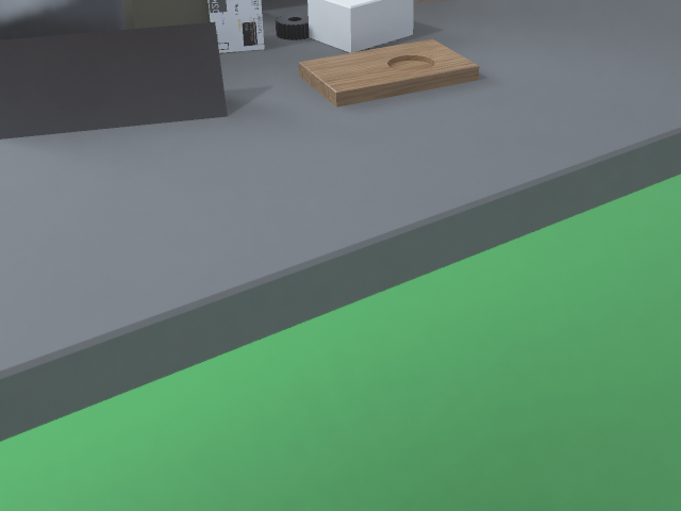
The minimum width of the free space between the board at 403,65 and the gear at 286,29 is 6.5 centimetres.
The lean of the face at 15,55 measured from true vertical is 36 deg.
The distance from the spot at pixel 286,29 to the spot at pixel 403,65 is 10.5 centimetres.
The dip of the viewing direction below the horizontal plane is 31 deg.
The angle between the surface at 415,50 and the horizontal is 1 deg.
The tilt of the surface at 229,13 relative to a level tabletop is 90 deg.
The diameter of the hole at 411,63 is 2.9 centimetres.
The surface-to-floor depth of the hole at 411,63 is 0.3 centimetres.
